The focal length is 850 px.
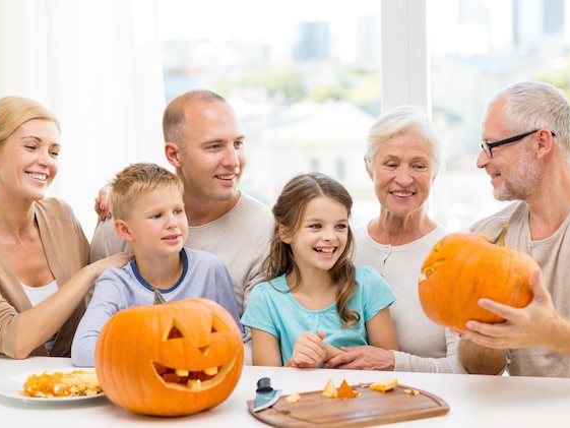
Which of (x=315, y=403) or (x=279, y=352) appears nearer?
(x=315, y=403)

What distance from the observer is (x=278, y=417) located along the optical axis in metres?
1.61

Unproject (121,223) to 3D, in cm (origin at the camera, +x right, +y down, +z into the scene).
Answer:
(-45, 3, 236)

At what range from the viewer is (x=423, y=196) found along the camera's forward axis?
2.51 m

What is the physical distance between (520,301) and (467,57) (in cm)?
167

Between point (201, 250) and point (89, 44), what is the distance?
46.1 inches

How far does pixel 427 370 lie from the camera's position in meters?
2.28

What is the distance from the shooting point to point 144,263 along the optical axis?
7.74 ft

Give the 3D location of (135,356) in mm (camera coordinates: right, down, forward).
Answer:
(-291, 277, 1654)

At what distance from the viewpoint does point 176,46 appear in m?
3.49

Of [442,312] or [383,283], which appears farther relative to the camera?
[383,283]

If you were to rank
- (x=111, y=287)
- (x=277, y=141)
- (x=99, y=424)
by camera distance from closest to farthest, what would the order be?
(x=99, y=424)
(x=111, y=287)
(x=277, y=141)

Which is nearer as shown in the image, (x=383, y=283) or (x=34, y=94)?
(x=383, y=283)

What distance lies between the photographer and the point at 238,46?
3.46 m

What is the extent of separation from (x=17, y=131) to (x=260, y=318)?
2.98 feet

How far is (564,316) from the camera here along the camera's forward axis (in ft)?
7.45

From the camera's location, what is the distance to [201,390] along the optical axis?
1.67 metres

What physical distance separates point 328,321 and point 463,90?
129 cm

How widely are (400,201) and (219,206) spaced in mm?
596

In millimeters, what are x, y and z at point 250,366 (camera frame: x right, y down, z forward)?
(-85, 375, 2097)

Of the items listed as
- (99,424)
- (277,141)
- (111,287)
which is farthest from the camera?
(277,141)

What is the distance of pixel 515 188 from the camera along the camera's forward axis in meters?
2.31

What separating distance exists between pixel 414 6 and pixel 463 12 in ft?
0.76
